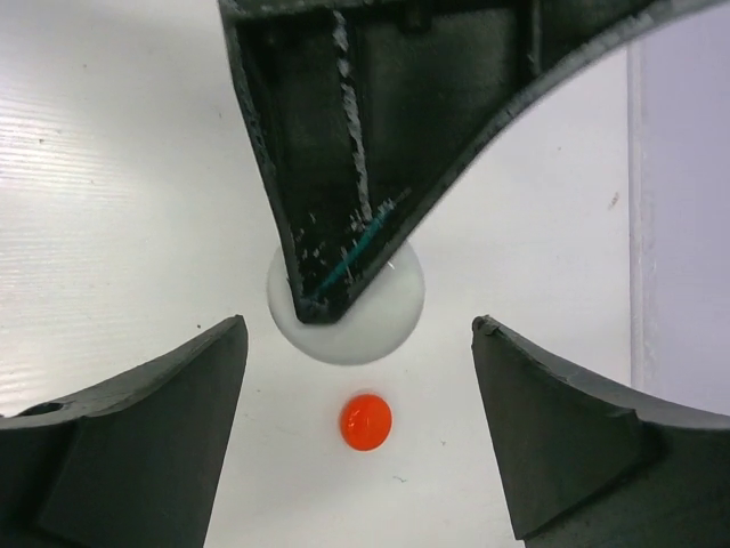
Would the spot at pixel [713, 146] be farther from the viewpoint than the spot at pixel [13, 142]? Return a boolean. -> true
In the actual world, the spot at pixel [650, 301] is how far from the spot at pixel [548, 26] (centimetres)? Number only. -> 63.2
Is the spot at pixel [477, 466] more distant from the camera than 34 cm? Return a boolean. -> true
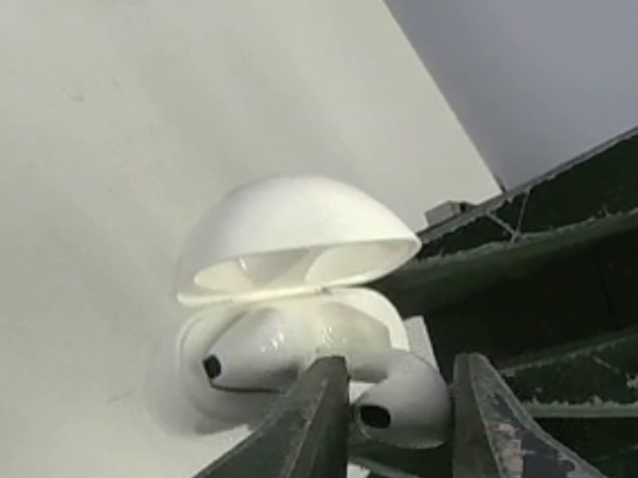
Would the spot at pixel [52, 332] be farther from the viewpoint than the spot at pixel [447, 167]? Return a boolean. -> false
In the actual world, the spot at pixel [179, 449] is how far from the spot at pixel [589, 206] (centimetres)? Number only. -> 28.5
Is the spot at pixel [179, 449] more distant from the camera than 20 cm? Return a boolean. -> true
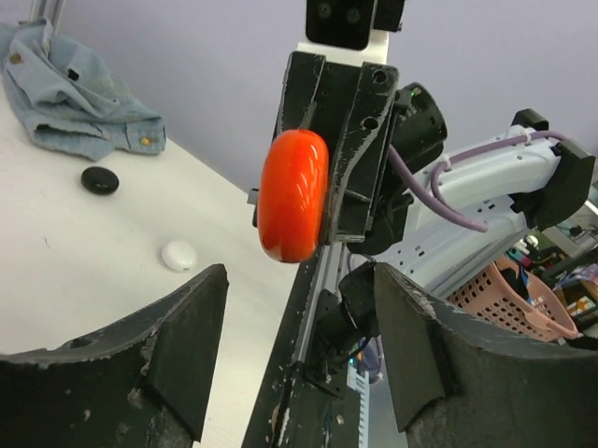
Would the spot at pixel [548, 90] be farther from the viewpoint than the spot at pixel [159, 352]? Return a boolean. -> true
In the actual world, the spot at pixel [400, 385] is how far from the spot at pixel [382, 325] (centimetres)? Number only. -> 2.6
Is the spot at pixel [37, 60] more distant from the camera than 37 cm? Return a boolean. -> true
